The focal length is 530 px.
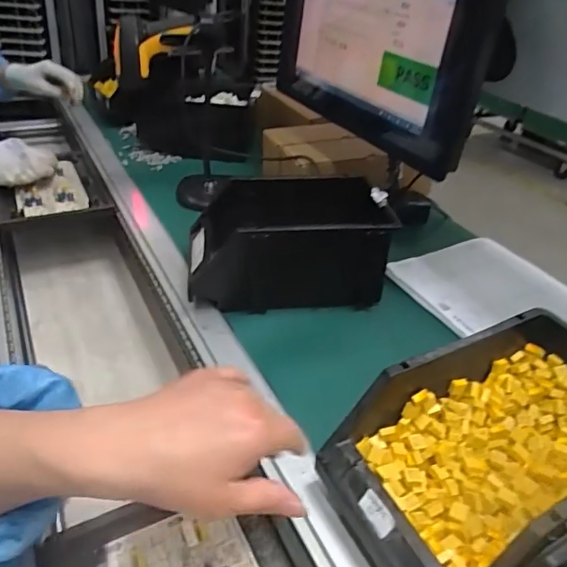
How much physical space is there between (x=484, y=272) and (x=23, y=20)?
4.277 feet

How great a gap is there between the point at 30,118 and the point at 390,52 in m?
1.241

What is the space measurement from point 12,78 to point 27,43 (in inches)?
14.75

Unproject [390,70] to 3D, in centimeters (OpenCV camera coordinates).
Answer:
(13.0, -26.0, 62.0)

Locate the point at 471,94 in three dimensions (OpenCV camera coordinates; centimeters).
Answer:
(19.9, -20.1, 54.0)

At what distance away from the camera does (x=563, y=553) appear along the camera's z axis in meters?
0.305

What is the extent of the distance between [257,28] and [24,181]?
1177 mm

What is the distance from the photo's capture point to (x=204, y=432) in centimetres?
31.9

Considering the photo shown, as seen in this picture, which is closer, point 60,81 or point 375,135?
point 375,135

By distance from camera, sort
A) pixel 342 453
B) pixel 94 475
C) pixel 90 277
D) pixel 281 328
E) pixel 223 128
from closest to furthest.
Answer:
pixel 94 475, pixel 342 453, pixel 281 328, pixel 90 277, pixel 223 128

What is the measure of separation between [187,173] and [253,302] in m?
0.430

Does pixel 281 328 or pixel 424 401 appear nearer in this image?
pixel 424 401

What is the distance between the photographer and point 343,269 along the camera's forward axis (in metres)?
0.635

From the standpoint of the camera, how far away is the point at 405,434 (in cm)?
44.5

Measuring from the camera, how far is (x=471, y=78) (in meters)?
0.535

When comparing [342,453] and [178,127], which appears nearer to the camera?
[342,453]

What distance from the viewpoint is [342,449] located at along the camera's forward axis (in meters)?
0.423

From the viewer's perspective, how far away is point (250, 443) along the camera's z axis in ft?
1.060

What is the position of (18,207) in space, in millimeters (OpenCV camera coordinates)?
(-421, -123, 840)

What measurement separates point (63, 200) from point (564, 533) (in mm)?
820

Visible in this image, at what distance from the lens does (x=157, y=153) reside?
3.408 ft

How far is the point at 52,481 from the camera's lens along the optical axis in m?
0.311

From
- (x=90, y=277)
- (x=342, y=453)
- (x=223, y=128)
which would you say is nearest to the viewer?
(x=342, y=453)
